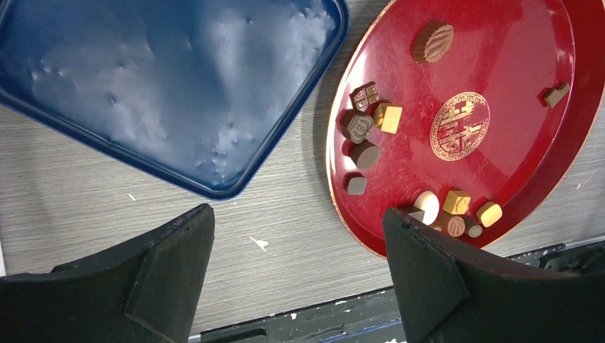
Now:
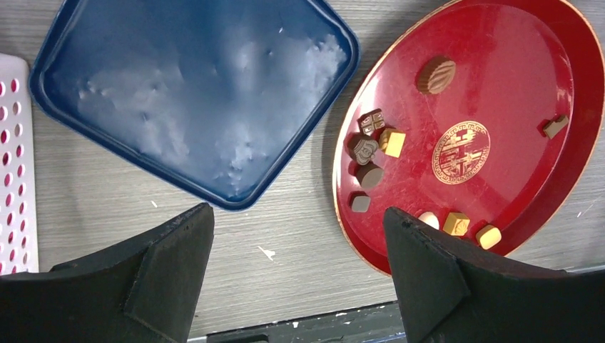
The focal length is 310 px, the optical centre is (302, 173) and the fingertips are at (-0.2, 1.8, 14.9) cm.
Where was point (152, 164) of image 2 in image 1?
[125, 153]
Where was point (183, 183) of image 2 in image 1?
[163, 172]
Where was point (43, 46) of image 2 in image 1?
out of view
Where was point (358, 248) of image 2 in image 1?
[356, 232]
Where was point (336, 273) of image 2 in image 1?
[334, 260]
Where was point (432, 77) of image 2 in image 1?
[429, 44]
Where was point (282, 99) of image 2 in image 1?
[266, 74]
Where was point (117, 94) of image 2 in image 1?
[77, 74]
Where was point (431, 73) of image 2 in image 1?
[427, 40]
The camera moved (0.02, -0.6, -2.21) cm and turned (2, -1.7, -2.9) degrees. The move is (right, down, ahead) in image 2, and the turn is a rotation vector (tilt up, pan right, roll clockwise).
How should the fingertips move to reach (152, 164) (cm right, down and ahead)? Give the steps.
Same point in image 1: (125, 153)
Lens distortion: small
With the camera's turn undone = (125, 153) rotated by (-2, 1.7, 2.9) degrees = (138, 156)
Parallax in x = 138 - 152 = -14 px
Pixels from centre = 138 - 302 = -164 px
Depth = (focal length * move right - pixels from centre * move ahead) / parallax = (310 * 0.02 - (-164) * (-2.21)) / (-14) = (6.2 - 362.44) / (-14) = -356.24 / (-14) = 25.4 cm
Right of the camera = (x - centre x) * depth / focal length = (152 - 302) * 25.4 / 310 = -12.3 cm
Down from the camera = (y - centre y) * depth / focal length = (164 - 173) * 25.4 / 310 = -0.7 cm
Offset = (right, down, depth) - fingertips = (-12.3, -0.7, 25.4) - (-0.2, 1.8, 14.9) = (-12.1, -2.5, 10.5) cm
Between the fingers? no
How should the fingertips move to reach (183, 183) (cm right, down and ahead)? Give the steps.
Same point in image 1: (163, 172)
Lens distortion: small
With the camera's turn undone = (163, 172) rotated by (-2, 1.7, 2.9) degrees = (174, 176)
Parallax in x = 174 - 183 = -9 px, too small to triangulate
Estimated depth: about 26.8 cm
Right of the camera = (x - centre x) * depth / focal length = (183 - 302) * 26.8 / 310 = -10.3 cm
Down from the camera = (y - centre y) * depth / focal length = (183 - 173) * 26.8 / 310 = 0.9 cm
Offset = (right, down, depth) - fingertips = (-10.3, 0.9, 26.8) - (-0.2, 1.8, 14.9) = (-10.1, -0.9, 11.9) cm
Between the fingers? no
